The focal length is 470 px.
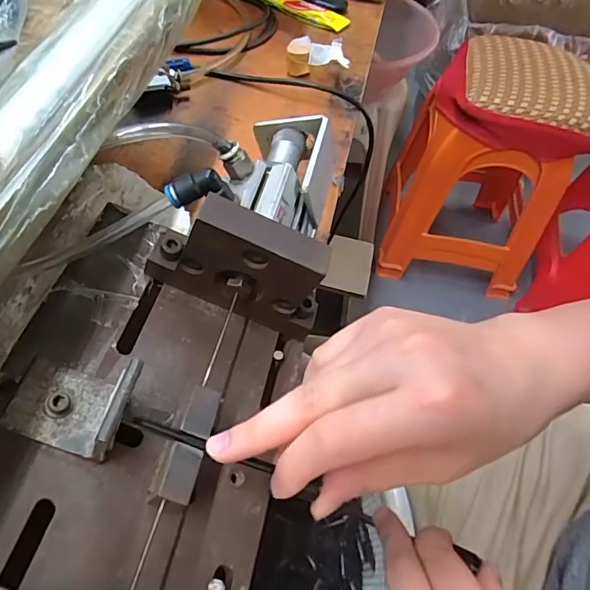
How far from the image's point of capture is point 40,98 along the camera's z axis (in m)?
0.20

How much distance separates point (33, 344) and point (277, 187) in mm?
152

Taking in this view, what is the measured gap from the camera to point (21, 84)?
7.96 inches

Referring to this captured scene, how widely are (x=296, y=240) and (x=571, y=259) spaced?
1047 mm

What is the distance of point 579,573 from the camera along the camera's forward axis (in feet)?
1.07

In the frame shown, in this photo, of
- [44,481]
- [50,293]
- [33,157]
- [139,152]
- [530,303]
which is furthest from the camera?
[530,303]

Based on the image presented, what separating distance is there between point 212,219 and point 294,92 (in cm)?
30.1

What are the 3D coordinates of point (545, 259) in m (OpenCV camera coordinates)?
(0.570, -0.087, 1.152)

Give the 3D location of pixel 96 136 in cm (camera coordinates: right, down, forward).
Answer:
(-9.8, -7.8, 21.8)

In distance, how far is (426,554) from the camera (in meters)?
0.23

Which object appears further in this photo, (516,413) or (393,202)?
(393,202)

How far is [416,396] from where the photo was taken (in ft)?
0.61

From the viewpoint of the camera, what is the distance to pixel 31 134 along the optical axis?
191 mm

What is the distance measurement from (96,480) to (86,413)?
0.098ft

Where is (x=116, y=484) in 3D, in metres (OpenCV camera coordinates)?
(-0.084, 0.087, 0.224)

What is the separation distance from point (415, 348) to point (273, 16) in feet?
1.73

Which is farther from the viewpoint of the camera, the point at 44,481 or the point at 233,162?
the point at 233,162

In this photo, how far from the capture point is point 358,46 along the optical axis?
538mm

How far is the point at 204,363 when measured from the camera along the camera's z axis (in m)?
0.27

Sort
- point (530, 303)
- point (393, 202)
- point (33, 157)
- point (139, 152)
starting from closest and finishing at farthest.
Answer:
1. point (33, 157)
2. point (139, 152)
3. point (530, 303)
4. point (393, 202)

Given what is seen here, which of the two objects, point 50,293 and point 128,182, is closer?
point 50,293

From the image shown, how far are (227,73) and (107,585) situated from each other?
0.45 meters

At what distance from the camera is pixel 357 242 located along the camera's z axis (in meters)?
1.06
